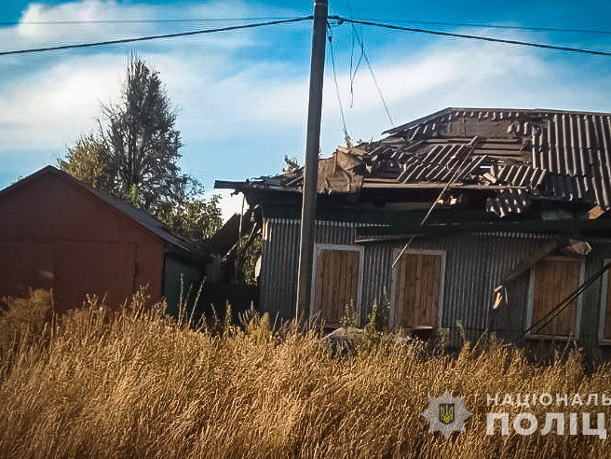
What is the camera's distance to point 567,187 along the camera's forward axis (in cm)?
1286

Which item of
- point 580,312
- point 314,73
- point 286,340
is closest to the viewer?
point 286,340

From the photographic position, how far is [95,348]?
701 cm

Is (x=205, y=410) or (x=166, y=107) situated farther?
(x=166, y=107)

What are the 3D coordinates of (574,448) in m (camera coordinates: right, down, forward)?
(2.75, 2.23, 6.41)

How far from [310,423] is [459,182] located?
793 cm

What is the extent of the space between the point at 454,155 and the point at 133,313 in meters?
8.69

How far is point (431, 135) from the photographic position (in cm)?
1532

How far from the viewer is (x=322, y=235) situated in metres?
13.1

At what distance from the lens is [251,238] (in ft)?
51.7

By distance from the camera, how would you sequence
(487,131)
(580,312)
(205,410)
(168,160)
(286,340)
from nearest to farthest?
1. (205,410)
2. (286,340)
3. (580,312)
4. (487,131)
5. (168,160)

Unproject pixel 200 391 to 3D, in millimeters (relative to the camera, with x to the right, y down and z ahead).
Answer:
(-1045, 1613, 6334)

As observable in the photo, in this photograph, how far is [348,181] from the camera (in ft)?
41.7

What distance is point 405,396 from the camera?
6.63 m

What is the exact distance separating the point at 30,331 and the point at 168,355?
2.93m

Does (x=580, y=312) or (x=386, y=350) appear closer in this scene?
(x=386, y=350)

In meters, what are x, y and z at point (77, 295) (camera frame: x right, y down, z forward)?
(-4.87, 1.40, 13.62)

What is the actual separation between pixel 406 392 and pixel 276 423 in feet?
5.37

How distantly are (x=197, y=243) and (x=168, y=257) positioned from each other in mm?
8297

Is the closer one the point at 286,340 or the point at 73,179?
the point at 286,340

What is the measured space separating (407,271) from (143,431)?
327 inches

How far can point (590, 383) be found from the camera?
7.39 meters

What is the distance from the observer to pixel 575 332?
12888 mm
